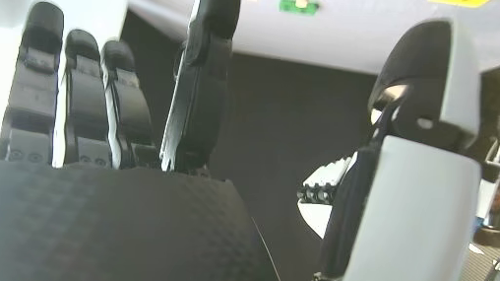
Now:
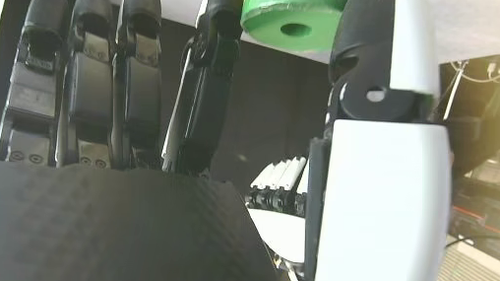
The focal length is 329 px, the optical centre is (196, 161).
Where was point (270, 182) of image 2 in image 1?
[319, 180]
